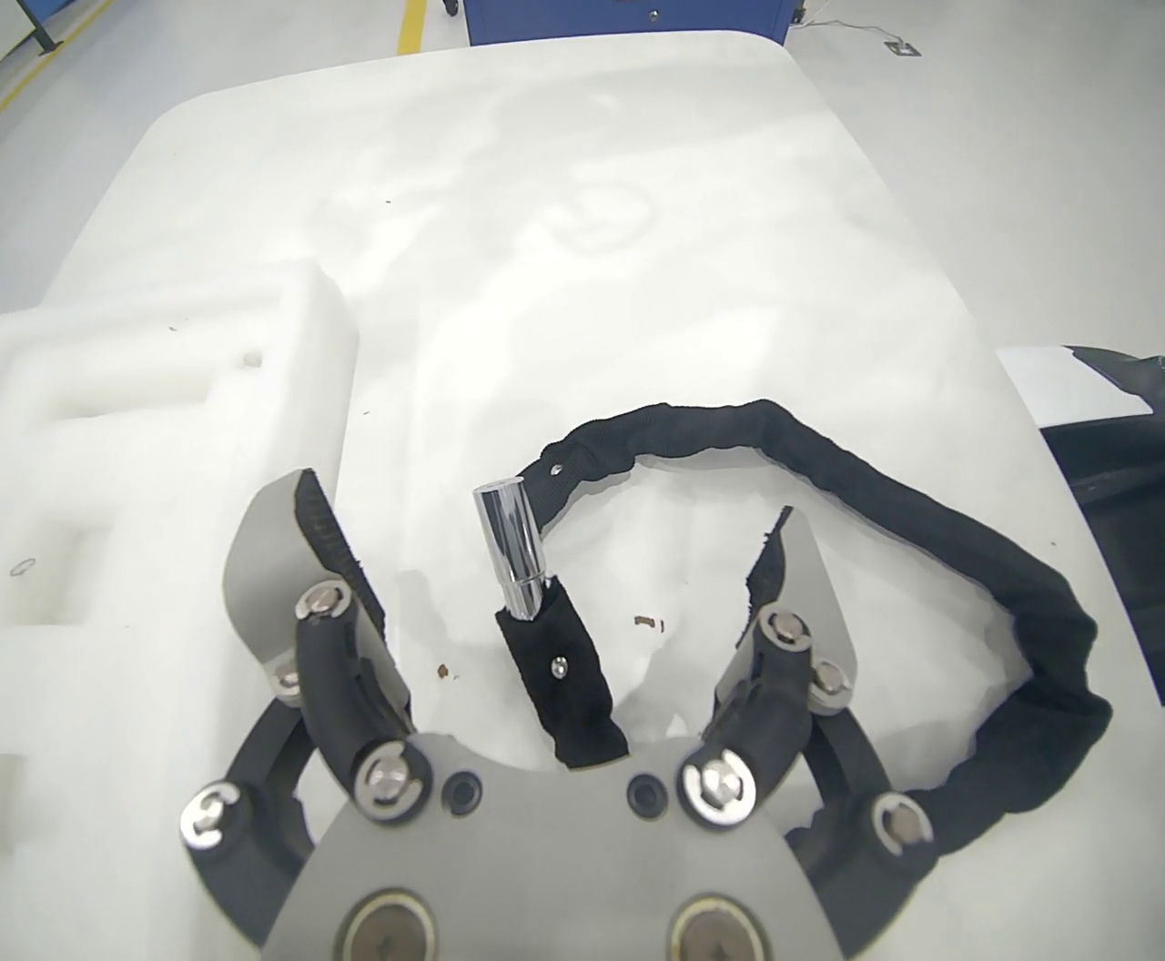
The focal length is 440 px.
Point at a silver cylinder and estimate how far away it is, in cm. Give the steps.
Position in the image: (503, 505)
Edges: (497, 481), (534, 617)
Size in the image = √((534 − 497)² + (617 − 481)²) = 141 px
Actual size ≈ 4.9 cm
Distance from the camera = focal length × actual size ÷ size in the image = 440 × 4.9 ÷ 141 = 15.3 cm
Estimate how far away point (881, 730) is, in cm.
15.2
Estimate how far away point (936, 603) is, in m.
0.169
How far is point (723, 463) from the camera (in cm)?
20.0
